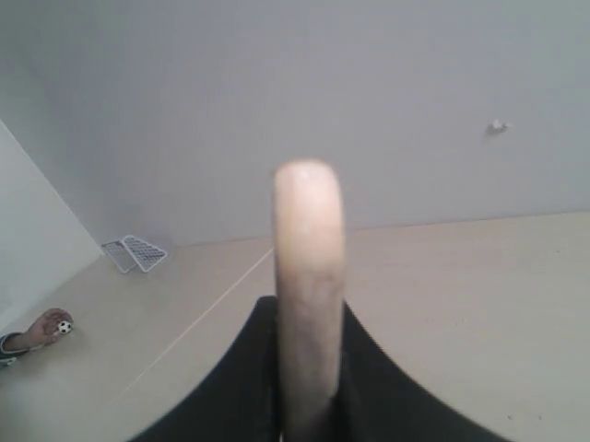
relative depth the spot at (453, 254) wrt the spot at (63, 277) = -55.1in
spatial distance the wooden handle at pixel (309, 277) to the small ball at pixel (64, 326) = 55.1in
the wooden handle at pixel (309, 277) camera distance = 2.8in
